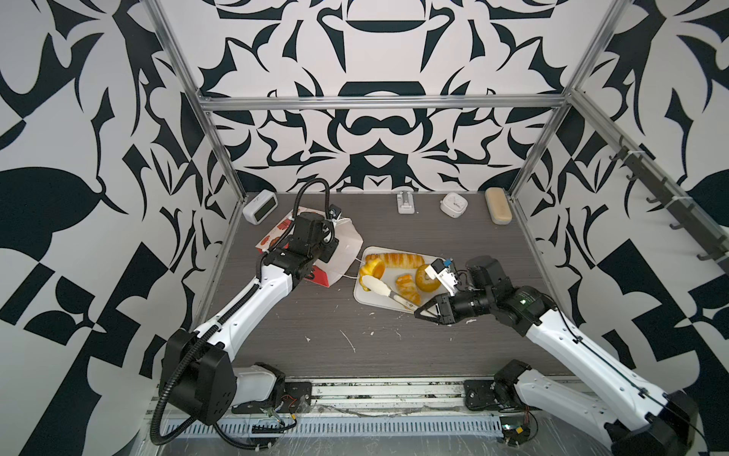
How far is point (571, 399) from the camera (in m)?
0.54
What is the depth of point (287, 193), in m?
1.26
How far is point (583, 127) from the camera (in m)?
0.88
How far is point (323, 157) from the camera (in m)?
1.13
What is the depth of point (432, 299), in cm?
65.9
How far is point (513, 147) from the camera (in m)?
1.11
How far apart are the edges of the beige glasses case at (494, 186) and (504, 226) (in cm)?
18.8
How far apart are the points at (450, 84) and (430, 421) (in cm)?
96.8
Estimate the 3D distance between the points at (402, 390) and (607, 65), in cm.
105.8
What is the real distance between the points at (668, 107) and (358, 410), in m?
1.02
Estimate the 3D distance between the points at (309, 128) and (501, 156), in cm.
75.9
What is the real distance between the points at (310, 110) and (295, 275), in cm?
64.8
